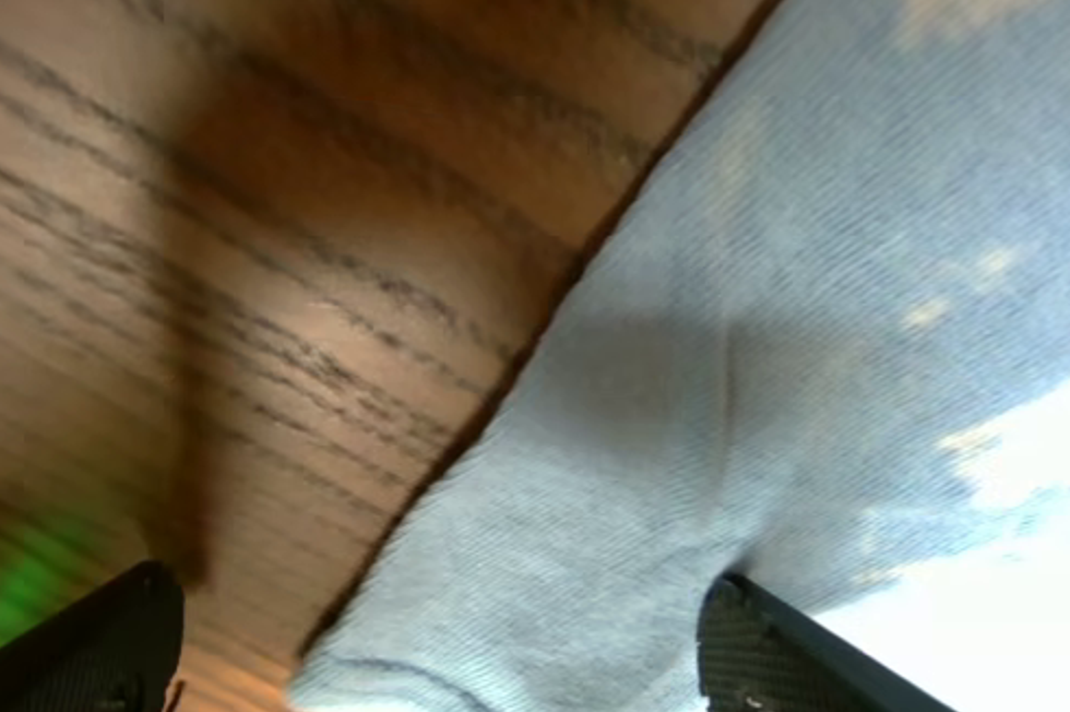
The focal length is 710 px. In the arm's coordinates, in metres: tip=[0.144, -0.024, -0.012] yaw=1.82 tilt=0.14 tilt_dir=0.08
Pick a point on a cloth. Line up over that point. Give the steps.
Cloth: at (824, 405)
Spot straight below the gripper: (439, 597)
Offset right in the picture ≈ 0.041 m
Offset up in the picture ≈ 0.034 m
Picture right, in the arm's axes = (cos(yaw), sin(yaw)) = (cos(1.82), sin(1.82)) = (-0.247, 0.969)
Picture up, in the arm's axes = (-sin(yaw), cos(yaw)) = (-0.969, -0.247)
Move = offset right × picture right + offset up × picture up = 0.041 × (-0.247, 0.969) + 0.034 × (-0.969, -0.247) = (-0.043, 0.031) m
New position = tip + move = (0.144, -0.024) + (-0.043, 0.031) = (0.101, 0.007) m
Distance to move = √((-0.043)² + 0.031²) = 0.053 m
Lined up before the move (within 0.02 m)? 0.053 ≥ 0.02, so no
